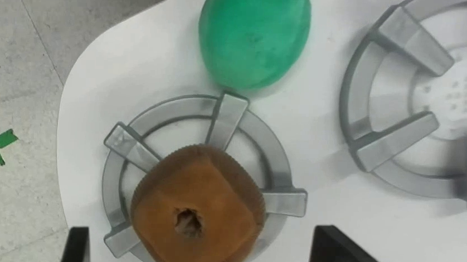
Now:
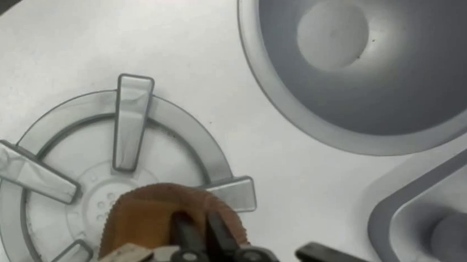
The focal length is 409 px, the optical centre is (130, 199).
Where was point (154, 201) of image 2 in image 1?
out of view
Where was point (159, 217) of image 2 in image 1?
out of view
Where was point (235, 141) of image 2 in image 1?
out of view
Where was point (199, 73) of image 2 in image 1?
out of view
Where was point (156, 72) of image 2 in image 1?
out of view
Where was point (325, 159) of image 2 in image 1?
out of view
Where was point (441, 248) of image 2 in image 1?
out of view
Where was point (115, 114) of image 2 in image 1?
out of view
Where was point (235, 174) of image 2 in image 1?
out of view
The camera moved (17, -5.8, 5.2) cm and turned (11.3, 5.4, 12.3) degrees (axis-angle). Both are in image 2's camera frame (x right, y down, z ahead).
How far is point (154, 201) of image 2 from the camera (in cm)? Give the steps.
Same point in image 1: out of view, so can't triangulate
Estimated depth ≈ 17.8 cm
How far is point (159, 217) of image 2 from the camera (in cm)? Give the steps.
Same point in image 1: out of view, so can't triangulate
Estimated depth ≈ 17.4 cm
